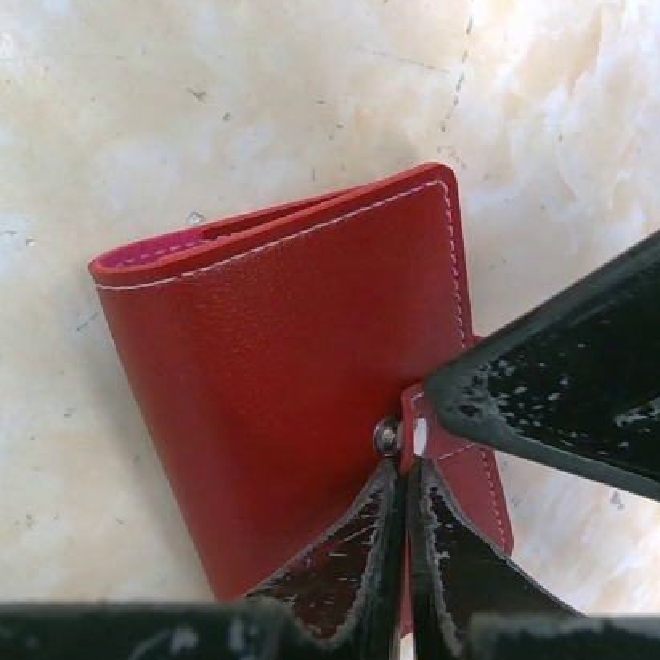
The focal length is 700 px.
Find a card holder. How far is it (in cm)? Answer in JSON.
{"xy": [272, 350], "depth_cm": 12.2}
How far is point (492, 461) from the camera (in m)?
0.168
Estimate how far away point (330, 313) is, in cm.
12.7
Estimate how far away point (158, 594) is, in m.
0.152
